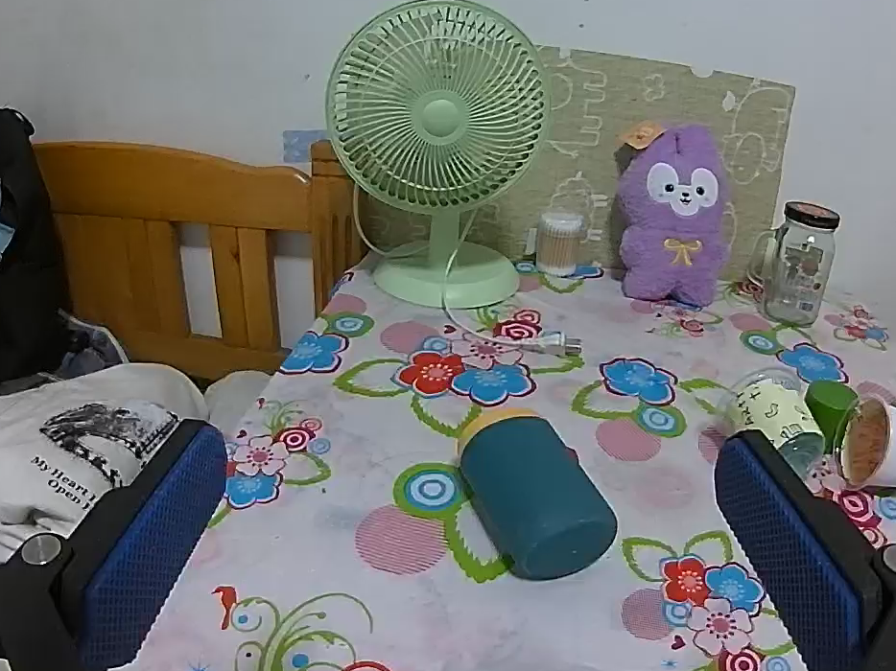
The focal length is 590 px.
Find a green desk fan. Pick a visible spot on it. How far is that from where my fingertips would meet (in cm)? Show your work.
Where the fingertips would meet: pixel (465, 410), depth ≈ 13.1 cm
Green desk fan: pixel (438, 152), depth ≈ 55.7 cm
Forward = object depth − fingertip depth = 55.7 − 13.1 = 42.6 cm
Right of the fingertips ≈ -2.6 cm
Down from the fingertips ≈ -13.3 cm
Distance = √(forward² + right² + down²) = √(42.6² + (-2.6)² + (-13.3)²) = 44.7 cm
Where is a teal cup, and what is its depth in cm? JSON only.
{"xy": [539, 498], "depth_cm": 31.4}
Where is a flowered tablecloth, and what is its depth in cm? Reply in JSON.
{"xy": [366, 642], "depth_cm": 26.0}
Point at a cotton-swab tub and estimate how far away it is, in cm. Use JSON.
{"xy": [560, 243], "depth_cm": 75.4}
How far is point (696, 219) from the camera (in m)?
0.671
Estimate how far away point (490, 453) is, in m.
0.354
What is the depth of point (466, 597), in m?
0.296
